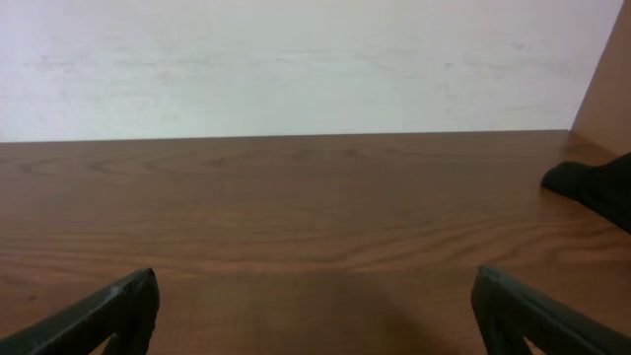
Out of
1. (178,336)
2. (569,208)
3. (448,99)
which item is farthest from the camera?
(448,99)

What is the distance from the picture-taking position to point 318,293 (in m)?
0.297

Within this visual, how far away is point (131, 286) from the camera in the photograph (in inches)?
3.28

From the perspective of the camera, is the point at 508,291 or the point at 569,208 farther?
the point at 569,208

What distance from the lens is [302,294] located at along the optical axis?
0.972ft

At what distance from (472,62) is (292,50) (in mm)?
313

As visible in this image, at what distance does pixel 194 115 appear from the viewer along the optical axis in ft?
1.899

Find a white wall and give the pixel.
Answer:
(295, 59)

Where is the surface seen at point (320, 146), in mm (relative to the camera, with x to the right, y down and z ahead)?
(15, -53, 570)

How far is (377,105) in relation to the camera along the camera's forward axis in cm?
58.3

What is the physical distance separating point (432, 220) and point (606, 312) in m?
0.171

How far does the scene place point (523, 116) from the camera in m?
0.607

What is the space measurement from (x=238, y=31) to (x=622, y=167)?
0.572 metres

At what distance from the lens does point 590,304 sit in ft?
0.937

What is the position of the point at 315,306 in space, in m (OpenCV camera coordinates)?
(0.002, 0.116, 0.286)

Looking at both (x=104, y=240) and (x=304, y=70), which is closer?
(x=104, y=240)

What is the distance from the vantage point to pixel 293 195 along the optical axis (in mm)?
436

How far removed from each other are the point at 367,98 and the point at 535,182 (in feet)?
0.968
